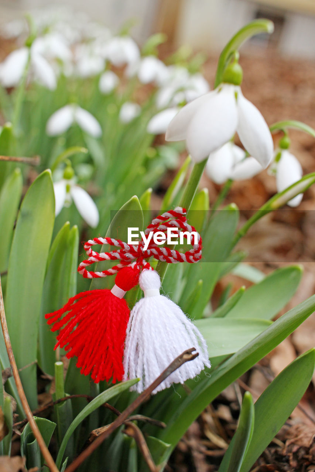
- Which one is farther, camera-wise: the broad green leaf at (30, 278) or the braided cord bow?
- Checking the broad green leaf at (30, 278) against the braided cord bow, the farther from the camera turns out to be the broad green leaf.
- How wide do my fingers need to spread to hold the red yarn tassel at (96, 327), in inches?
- Side to side, the width of the red yarn tassel at (96, 327) is about 1.1 in.
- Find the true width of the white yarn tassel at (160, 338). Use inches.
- The breadth of the white yarn tassel at (160, 338) is about 0.9 in.
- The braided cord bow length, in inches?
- The longest visible dimension of the braided cord bow is 1.6 in.
